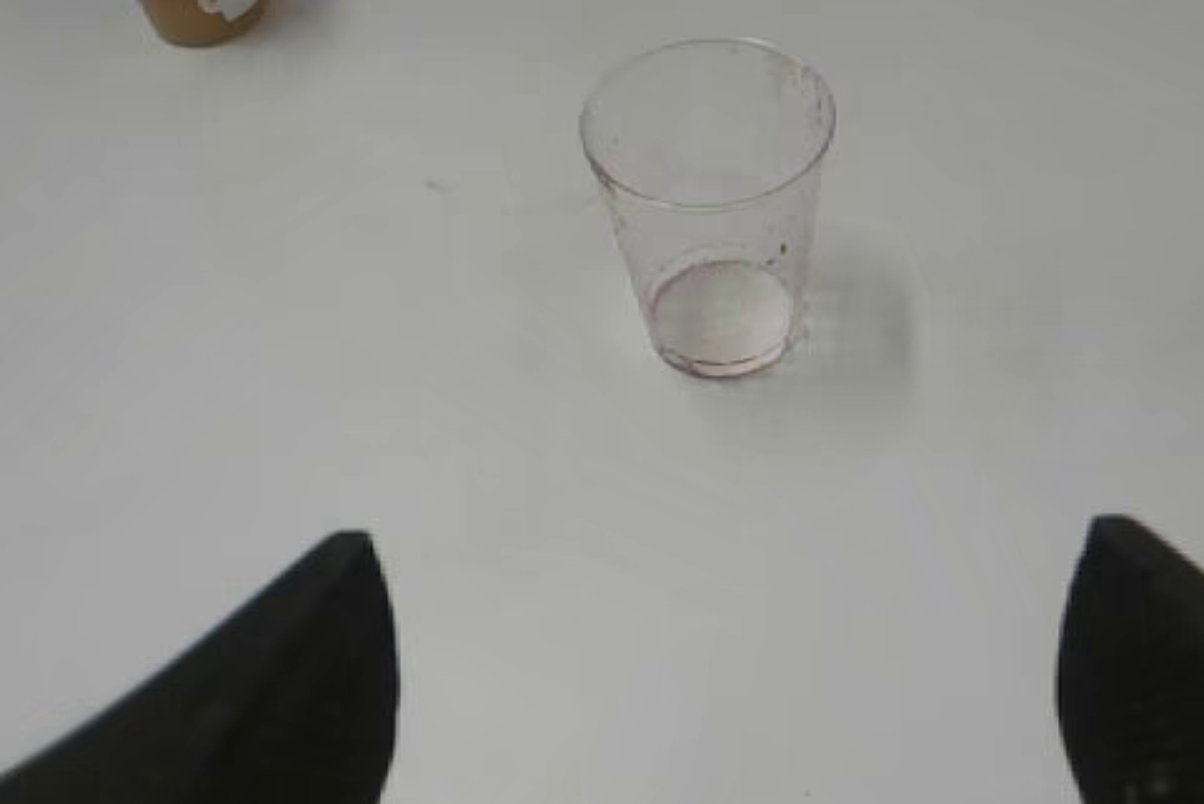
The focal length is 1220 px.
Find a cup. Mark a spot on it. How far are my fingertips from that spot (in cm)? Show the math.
Where the fingertips would meet: pixel (734, 628), depth ≈ 12.1 cm
Cup: pixel (704, 134), depth ≈ 40.2 cm
Forward = object depth - fingertip depth = 40.2 - 12.1 = 28.1 cm
Right of the fingertips ≈ -1.3 cm
Down from the fingertips ≈ -10.3 cm
Straight-line distance = √(forward² + right² + down²) = √(28.1² + (-1.3)² + (-10.3)²) = 30.0 cm
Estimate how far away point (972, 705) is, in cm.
33.6
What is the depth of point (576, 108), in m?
0.482
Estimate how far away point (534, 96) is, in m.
0.487
